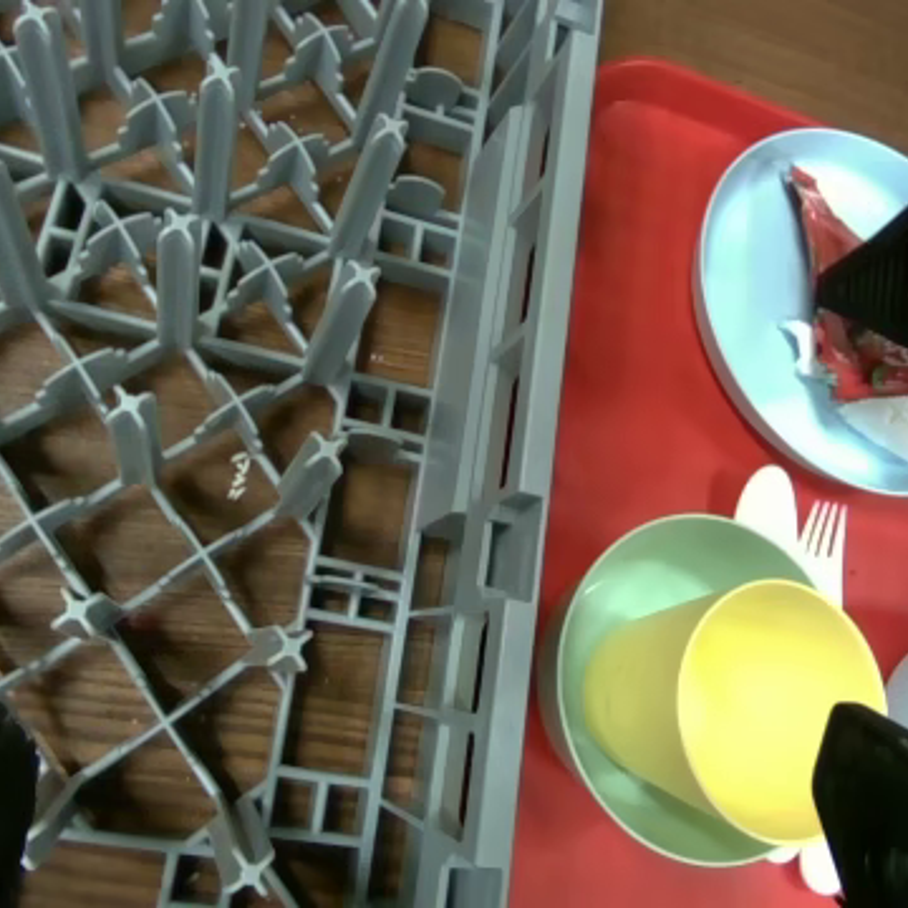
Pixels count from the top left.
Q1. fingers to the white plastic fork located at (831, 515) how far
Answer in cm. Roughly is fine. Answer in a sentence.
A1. From the fingertips, the distance to the white plastic fork located at (831, 515) comes to 33 cm.

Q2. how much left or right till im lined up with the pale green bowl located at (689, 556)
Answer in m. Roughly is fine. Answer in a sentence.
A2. The lateral move that lines the hand up with the pale green bowl located at (689, 556) is 0.10 m right.

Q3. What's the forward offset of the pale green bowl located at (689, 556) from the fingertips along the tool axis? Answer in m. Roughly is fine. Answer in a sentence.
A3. Along the gripper's pointing direction, the pale green bowl located at (689, 556) lies ahead of the fingertips by 0.19 m.

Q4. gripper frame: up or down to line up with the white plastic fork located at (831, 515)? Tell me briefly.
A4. The gripper should go down.

